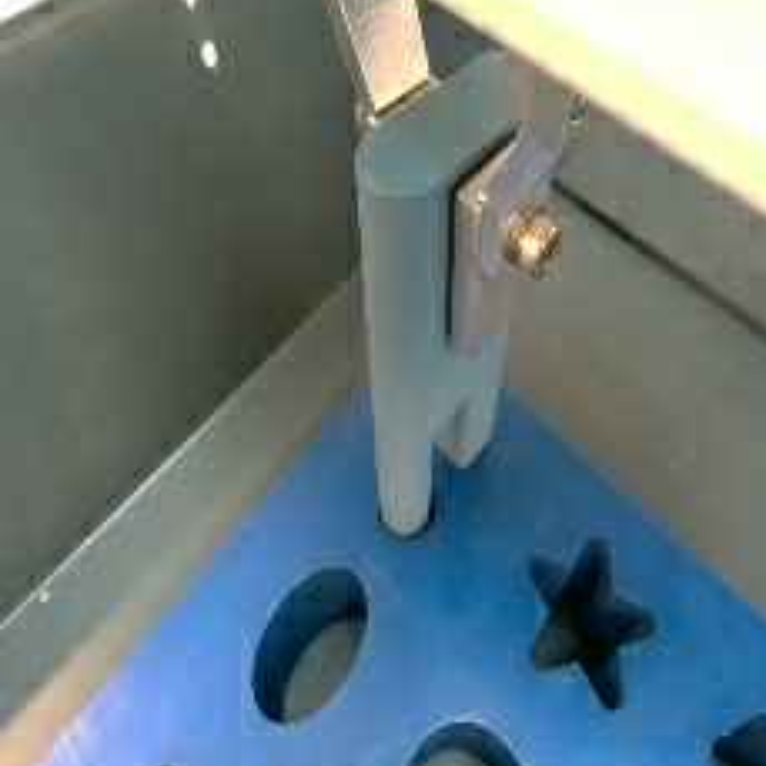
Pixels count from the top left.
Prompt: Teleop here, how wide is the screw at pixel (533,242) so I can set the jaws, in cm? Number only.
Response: 1.0

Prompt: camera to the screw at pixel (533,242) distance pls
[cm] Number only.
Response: 10.7

